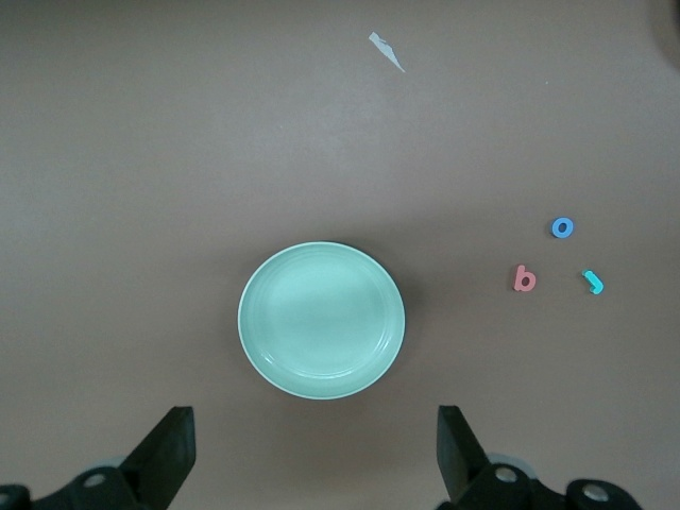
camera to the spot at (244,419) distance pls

54.1 centimetres

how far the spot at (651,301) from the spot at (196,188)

57.7 centimetres

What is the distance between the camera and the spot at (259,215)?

48.7 centimetres

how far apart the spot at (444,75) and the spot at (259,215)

26.3 centimetres

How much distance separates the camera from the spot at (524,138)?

47.2 centimetres

